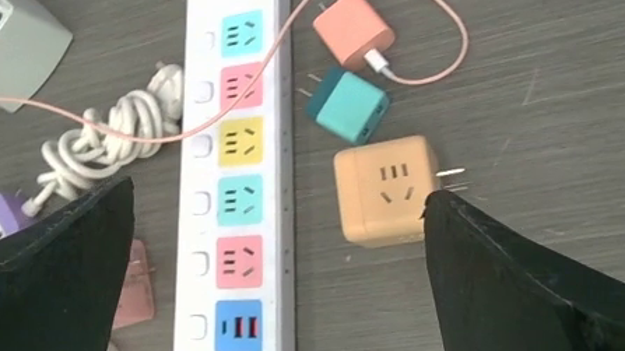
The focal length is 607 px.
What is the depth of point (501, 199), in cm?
38.5
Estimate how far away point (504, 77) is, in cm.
40.5
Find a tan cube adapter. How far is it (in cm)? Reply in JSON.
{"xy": [386, 192], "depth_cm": 35.4}
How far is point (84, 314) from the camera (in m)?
0.12
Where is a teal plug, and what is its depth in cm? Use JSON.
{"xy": [345, 105], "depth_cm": 41.3}
